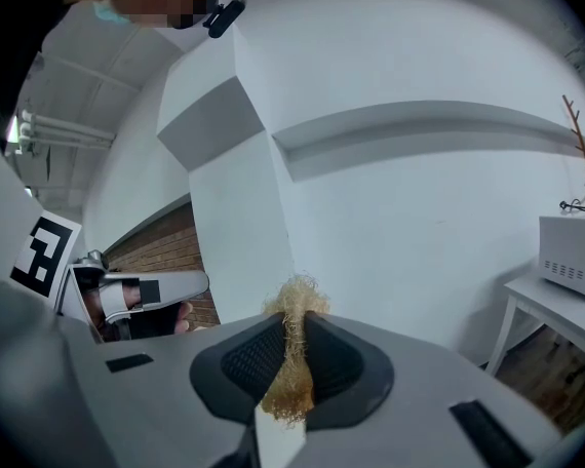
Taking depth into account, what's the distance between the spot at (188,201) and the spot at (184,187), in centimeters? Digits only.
12
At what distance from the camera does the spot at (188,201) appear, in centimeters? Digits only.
76
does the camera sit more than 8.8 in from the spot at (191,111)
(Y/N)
Y.
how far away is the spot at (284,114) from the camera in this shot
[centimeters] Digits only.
46
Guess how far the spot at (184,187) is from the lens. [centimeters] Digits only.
66
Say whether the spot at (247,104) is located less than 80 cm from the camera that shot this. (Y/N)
Y.
